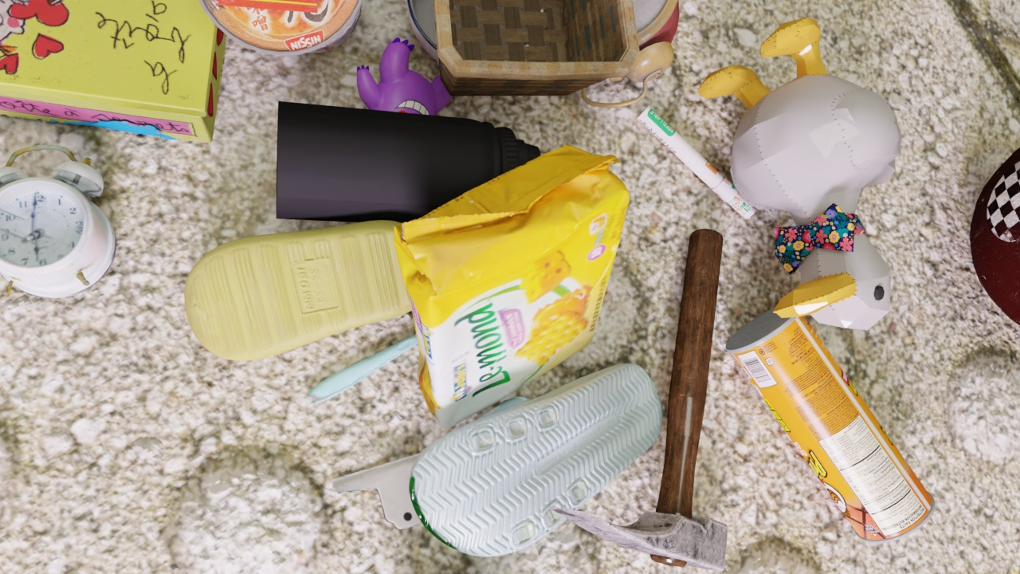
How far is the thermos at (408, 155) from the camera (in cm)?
57.0
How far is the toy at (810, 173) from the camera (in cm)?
66.0
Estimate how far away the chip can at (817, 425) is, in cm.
66.9
